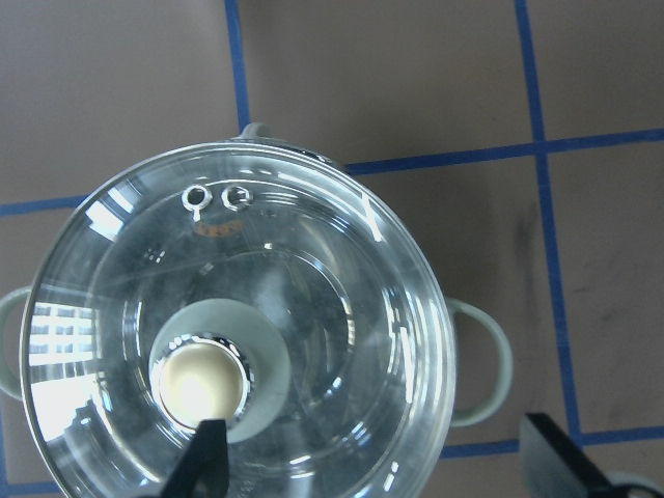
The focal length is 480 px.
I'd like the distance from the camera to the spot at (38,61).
It's about 41.0 centimeters away.

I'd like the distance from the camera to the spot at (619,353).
It's about 38.4 centimeters away.

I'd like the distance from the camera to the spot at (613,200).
It's about 38.6 centimeters away.

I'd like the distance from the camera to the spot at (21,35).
It's about 41.1 centimeters away.

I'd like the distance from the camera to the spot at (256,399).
It's about 21.8 centimeters away.

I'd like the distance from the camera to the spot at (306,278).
It's about 33.0 centimeters away.

